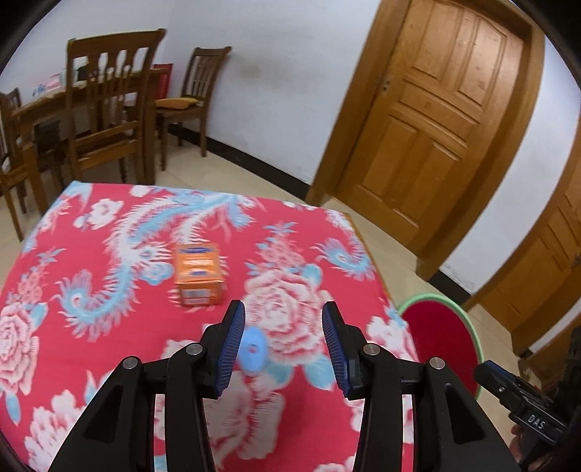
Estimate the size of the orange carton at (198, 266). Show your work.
Physical size: about 6.2 cm
Opposite edges: (196, 242), (202, 306)
Apparent size = sqrt((202 - 196)^2 + (306 - 242)^2) = 64 px
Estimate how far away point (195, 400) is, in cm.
5.2
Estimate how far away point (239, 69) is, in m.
1.192
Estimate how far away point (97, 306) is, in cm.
16.8
